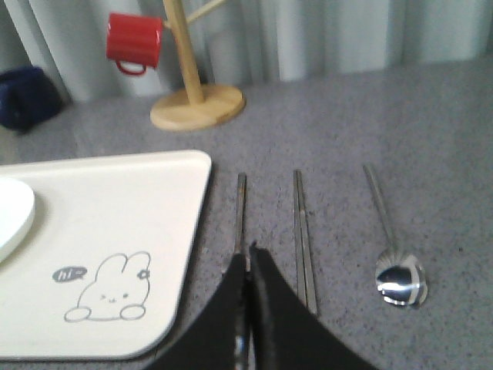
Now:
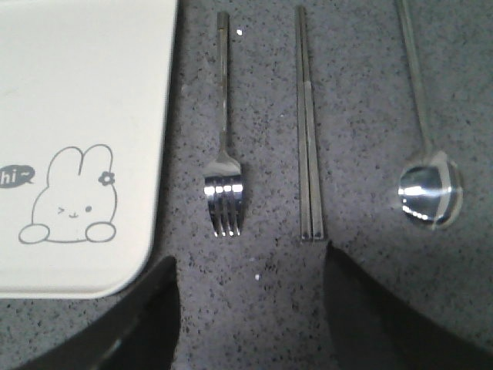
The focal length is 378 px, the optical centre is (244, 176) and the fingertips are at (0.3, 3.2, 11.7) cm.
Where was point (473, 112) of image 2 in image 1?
[429, 230]
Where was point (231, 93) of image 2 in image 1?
[245, 219]
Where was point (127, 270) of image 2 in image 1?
[151, 337]
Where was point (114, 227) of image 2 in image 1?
[144, 308]
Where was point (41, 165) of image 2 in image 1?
[93, 266]
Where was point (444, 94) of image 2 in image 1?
[405, 219]
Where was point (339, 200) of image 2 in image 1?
[329, 288]
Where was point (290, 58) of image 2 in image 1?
[289, 199]
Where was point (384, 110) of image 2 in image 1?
[361, 229]
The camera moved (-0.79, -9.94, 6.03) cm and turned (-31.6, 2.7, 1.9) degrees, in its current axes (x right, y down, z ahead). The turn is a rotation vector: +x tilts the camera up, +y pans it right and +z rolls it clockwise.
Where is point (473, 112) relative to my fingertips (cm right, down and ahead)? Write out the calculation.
Same point in image 1: (429, 230)
Lens distortion: small
Without the rotation = (429, 230) rotated by (31.6, -2.7, -1.9) degrees = (419, 6)
Disparity in y = 6 - 112 = -106 px
Pixels from centre = 6 - 176 = -170 px
Depth = (focal length * move down - pixels from centre * move ahead) / disparity = (378 * (-9.94) - (-170) * 6.03) / (-106) = (-3757.32 - (-1025.1)) / (-106) = -2732.22 / (-106) = 25.8 cm
Right of the camera = (x - centre x) * depth / focal length = (473 - 244) * 25.8 / 378 = 15.6 cm
Down from the camera = (y - centre y) * depth / focal length = (112 - 176) * 25.8 / 378 = -4.4 cm
Offset = (right, down, depth) - fingertips = (15.6, -4.4, 25.8) - (0.3, 3.2, 11.7) = (15.3, -7.6, 14.1) cm
Is that point where the fingertips would close? no
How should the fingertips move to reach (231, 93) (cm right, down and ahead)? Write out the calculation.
Same point in image 1: (245, 219)
Lens distortion: small
Without the rotation = (245, 219) rotated by (31.6, -2.7, -1.9) degrees = (224, -1)
Disparity in y = -1 - 93 = -94 px
Pixels from centre = -1 - 176 = -177 px
Depth = (focal length * move down - pixels from centre * move ahead) / disparity = (378 * (-9.94) - (-177) * 6.03) / (-94) = (-3757.32 - (-1067.31)) / (-94) = -2690.01 / (-94) = 28.6 cm
Right of the camera = (x - centre x) * depth / focal length = (231 - 244) * 28.6 / 378 = -1.0 cm
Down from the camera = (y - centre y) * depth / focal length = (93 - 176) * 28.6 / 378 = -6.3 cm
Offset = (right, down, depth) - fingertips = (-1.0, -6.3, 28.6) - (0.3, 3.2, 11.7) = (-1.3, -9.5, 16.9) cm
Is that point where the fingertips would close? no
